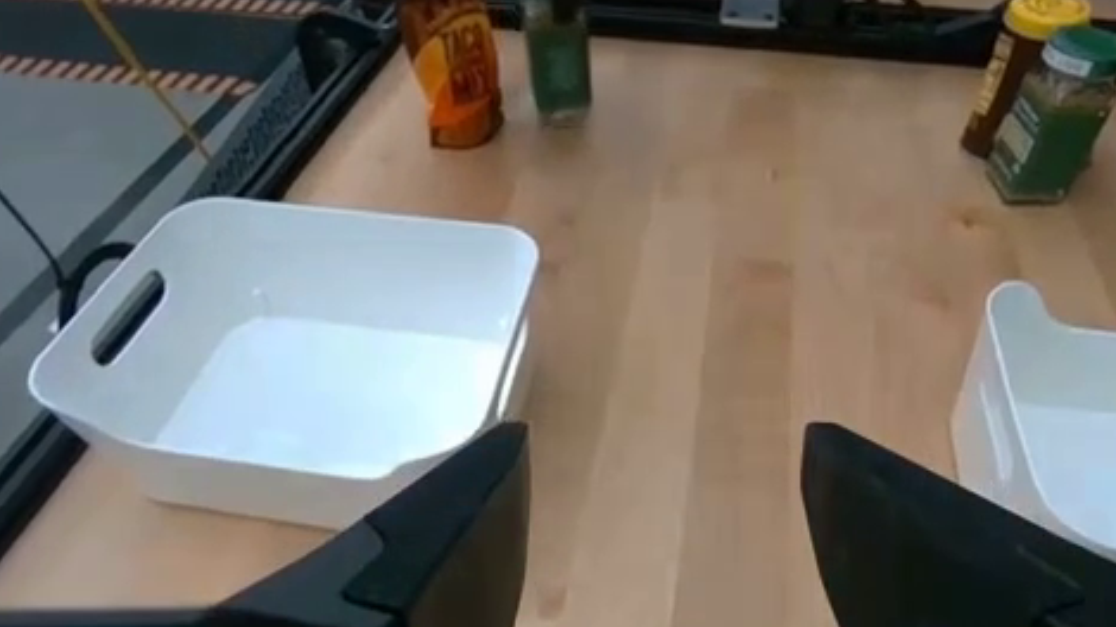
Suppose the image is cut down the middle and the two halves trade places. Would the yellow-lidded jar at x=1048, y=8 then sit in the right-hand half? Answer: no
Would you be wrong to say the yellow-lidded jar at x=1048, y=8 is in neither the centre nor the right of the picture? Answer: yes
